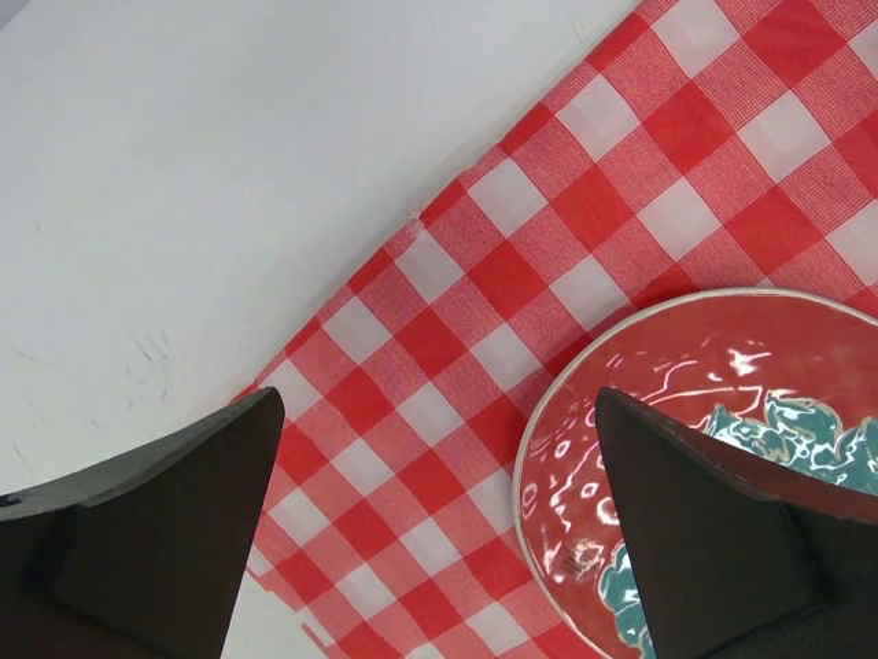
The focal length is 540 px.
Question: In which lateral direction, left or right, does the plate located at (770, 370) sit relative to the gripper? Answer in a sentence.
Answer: Relative to the end effector, the plate falls on the right.

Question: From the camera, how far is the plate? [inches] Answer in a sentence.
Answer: The depth at the plate is 10.3 inches.

